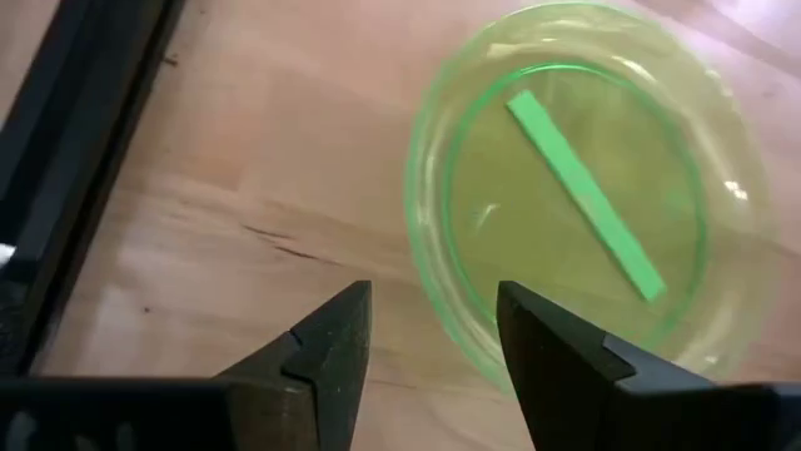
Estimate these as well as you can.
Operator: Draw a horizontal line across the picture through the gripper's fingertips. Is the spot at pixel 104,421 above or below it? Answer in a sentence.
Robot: The spot at pixel 104,421 appears below the gripper's fingertips in the picture.
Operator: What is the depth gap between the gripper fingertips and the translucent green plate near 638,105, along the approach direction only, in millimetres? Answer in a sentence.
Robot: Measured along the approach axis, the fingertips are short of the translucent green plate near 638,105 by 102 mm.
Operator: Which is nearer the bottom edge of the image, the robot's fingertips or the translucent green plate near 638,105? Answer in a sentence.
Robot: The robot's fingertips are closer to the bottom edge than the translucent green plate near 638,105.
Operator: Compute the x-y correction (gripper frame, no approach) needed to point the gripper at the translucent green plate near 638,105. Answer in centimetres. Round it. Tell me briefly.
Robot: You'd move 10 cm to the right and 4 cm up.
